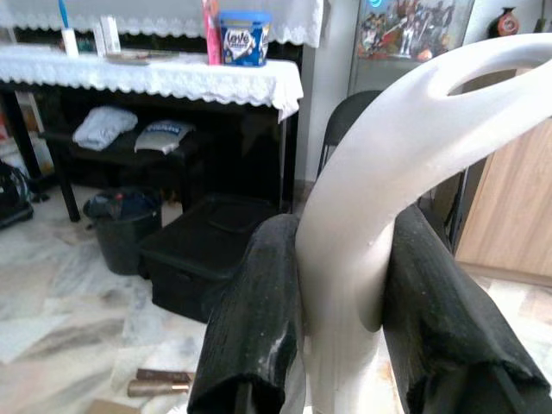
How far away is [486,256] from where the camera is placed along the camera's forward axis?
48.71 inches

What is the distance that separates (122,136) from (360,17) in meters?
0.963

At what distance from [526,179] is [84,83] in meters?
1.528

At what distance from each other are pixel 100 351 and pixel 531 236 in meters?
1.415

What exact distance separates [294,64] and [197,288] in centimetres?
81.6

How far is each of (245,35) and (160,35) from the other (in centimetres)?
47.5

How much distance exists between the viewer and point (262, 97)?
3.481 ft

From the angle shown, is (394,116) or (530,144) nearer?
(394,116)

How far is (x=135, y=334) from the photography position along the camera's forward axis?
101.8cm

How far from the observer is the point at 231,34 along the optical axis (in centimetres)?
106.7

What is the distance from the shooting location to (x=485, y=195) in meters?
1.143

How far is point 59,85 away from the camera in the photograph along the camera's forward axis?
4.202 feet

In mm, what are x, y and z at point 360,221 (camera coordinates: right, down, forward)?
(15, 3, 61)

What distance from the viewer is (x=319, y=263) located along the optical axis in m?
0.068

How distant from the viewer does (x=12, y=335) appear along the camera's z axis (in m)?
0.996

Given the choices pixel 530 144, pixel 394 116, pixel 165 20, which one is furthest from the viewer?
pixel 165 20

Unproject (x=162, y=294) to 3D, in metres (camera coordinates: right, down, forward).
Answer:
(-0.359, 0.292, 1.081)

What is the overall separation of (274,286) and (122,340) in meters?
1.106

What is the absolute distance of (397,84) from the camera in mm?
68

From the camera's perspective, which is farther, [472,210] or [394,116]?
[472,210]

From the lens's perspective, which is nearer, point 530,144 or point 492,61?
point 492,61

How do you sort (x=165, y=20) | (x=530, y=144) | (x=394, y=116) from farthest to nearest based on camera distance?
(x=165, y=20) > (x=530, y=144) > (x=394, y=116)

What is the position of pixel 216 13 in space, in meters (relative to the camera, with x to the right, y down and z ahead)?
(-0.187, -0.593, 1.078)
